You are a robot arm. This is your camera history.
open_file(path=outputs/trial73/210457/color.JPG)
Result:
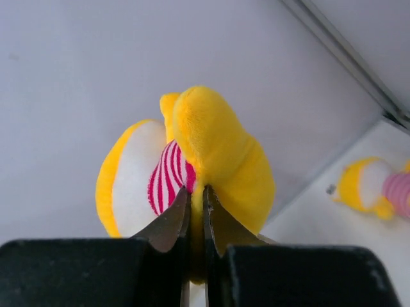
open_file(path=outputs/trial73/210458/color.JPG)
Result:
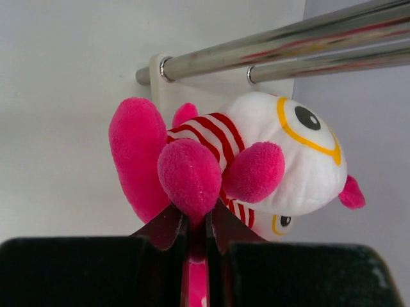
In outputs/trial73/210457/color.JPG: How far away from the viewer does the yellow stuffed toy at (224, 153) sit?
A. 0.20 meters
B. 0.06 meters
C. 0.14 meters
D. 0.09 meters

C

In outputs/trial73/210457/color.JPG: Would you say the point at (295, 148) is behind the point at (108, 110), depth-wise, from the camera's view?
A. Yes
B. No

A

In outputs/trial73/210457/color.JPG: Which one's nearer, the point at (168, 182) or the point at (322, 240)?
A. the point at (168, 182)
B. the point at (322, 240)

A

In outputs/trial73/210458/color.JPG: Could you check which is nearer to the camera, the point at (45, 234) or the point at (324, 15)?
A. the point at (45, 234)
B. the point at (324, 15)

B

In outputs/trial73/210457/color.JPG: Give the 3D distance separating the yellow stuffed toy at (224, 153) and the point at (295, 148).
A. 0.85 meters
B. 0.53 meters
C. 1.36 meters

B

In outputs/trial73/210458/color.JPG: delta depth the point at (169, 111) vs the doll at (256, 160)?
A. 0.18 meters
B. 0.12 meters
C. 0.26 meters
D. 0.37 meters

A

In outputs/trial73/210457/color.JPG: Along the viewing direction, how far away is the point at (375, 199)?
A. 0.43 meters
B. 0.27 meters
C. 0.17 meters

A

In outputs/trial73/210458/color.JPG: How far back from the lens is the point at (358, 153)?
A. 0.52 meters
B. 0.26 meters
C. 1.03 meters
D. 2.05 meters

A

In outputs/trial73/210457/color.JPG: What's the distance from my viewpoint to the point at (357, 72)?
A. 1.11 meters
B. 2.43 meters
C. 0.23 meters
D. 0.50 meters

D

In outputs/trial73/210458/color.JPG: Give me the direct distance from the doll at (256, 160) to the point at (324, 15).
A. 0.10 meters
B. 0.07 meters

A

